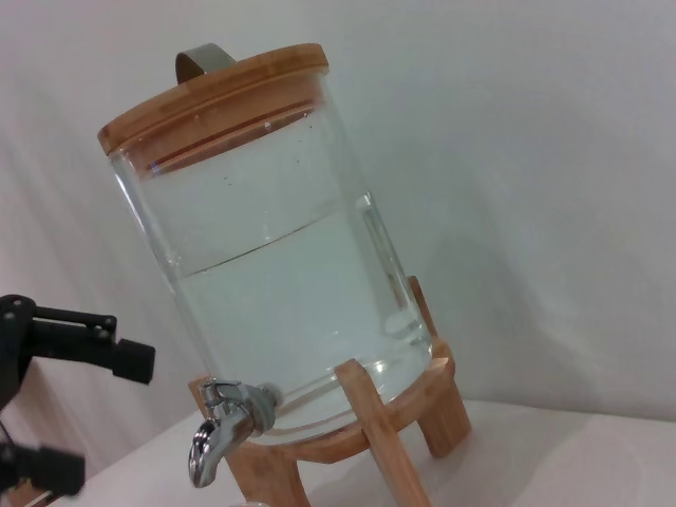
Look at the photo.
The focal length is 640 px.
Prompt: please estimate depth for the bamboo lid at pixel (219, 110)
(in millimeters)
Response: 370

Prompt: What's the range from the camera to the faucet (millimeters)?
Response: 402

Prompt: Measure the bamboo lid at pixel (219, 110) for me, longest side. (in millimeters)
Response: 148

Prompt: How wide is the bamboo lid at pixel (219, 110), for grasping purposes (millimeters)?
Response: 43

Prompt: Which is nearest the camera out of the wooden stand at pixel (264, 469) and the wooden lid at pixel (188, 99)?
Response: wooden lid

